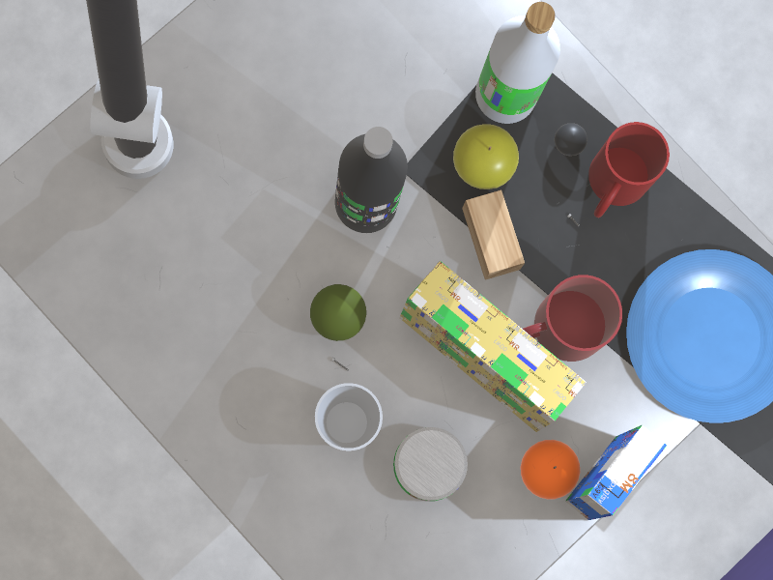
Question: how far away is the box seen at (615,473) from the camera in this shot
Answer: 1.9 m

Question: I'd like to know how much farther the surface at (630,558) is than the mug seen at (631,161) from where the camera is.
Answer: 0.8 m

Question: how far apart the bottle seen at (519,65) and the surface at (516,343)
Answer: 0.3 m

Question: From the camera, how far is the plate seen at (705,335)?
Answer: 2.1 m

Question: i need the depth for the bottle seen at (519,65)
Answer: 1.9 m

Question: Which of these two is further from the camera: the surface at (697,56), the surface at (238,513)?
Answer: the surface at (697,56)

